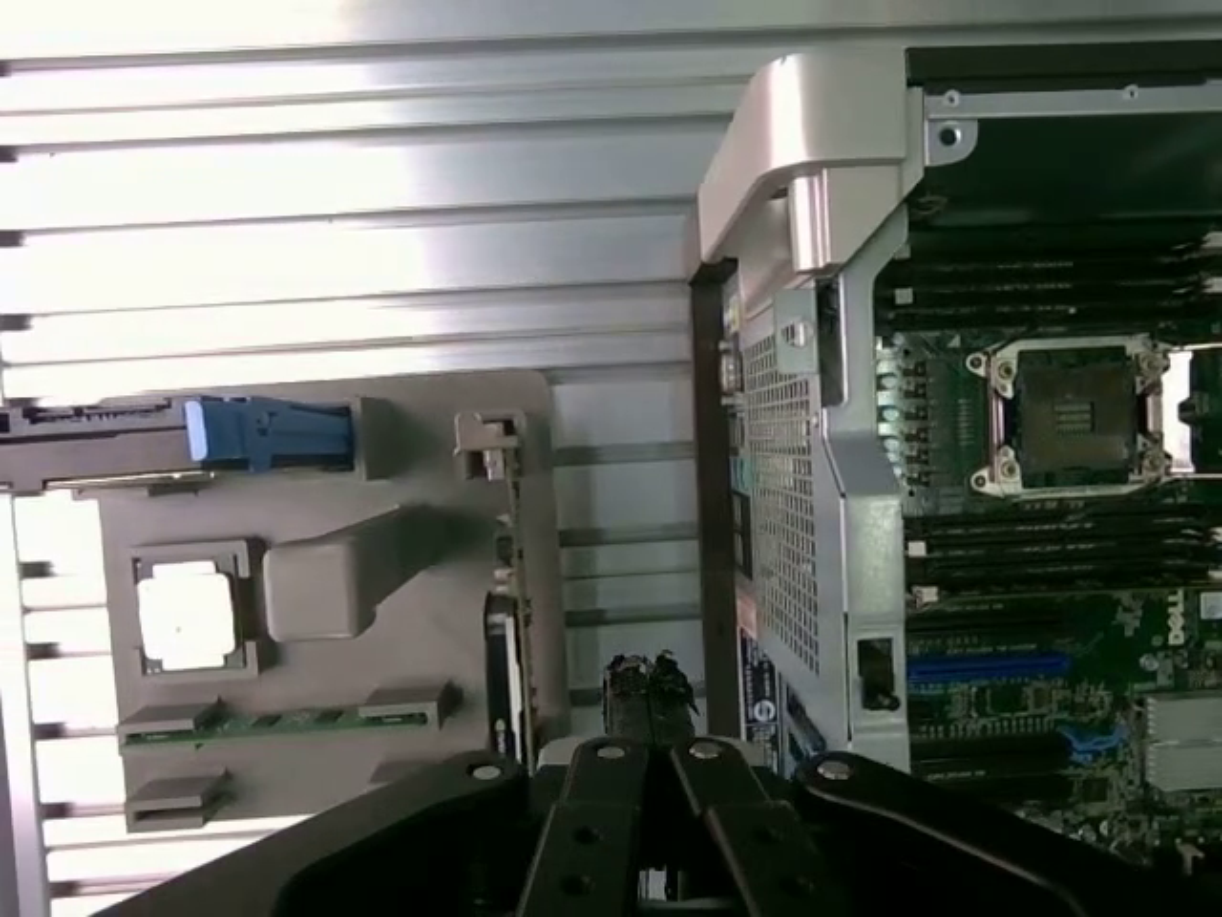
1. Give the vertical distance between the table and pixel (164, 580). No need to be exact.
2 cm.
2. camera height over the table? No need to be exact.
37 cm.
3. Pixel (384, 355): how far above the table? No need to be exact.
0 cm.
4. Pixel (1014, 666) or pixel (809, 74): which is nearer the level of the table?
Pixel (1014, 666).
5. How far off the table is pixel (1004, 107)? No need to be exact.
16 cm.
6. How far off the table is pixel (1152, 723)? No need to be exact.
2 cm.
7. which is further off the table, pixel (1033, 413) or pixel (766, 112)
Pixel (766, 112).
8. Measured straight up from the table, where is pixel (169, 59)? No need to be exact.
0 cm.
